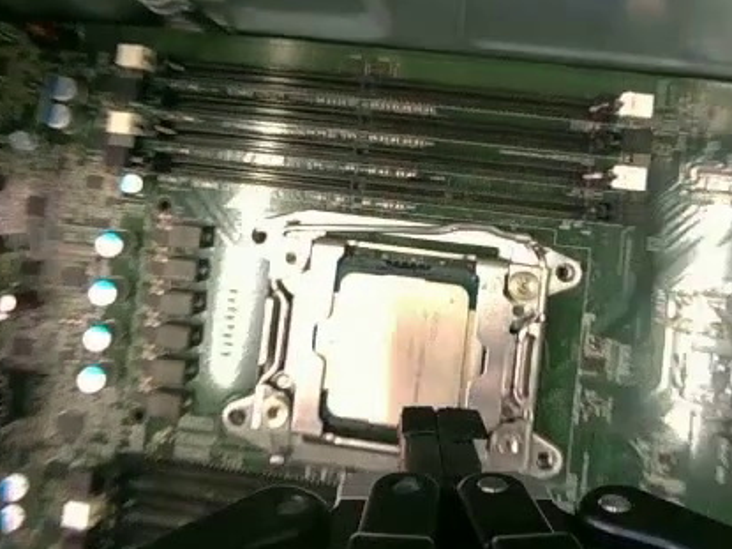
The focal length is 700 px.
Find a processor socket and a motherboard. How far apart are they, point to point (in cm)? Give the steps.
Processor socket: at (390, 316), depth ≈ 20.9 cm
Motherboard: at (159, 269), depth ≈ 22.2 cm
Gap across the image ≈ 7.4 cm
Depth gap = 22.2 - 20.9 = 1.3 cm
Total distance = √(gap across the image² + depth gap²) = √(7.4² + 1.3²) = 7.5 cm
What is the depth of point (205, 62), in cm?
22.5
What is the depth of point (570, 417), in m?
0.211
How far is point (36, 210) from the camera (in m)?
0.228
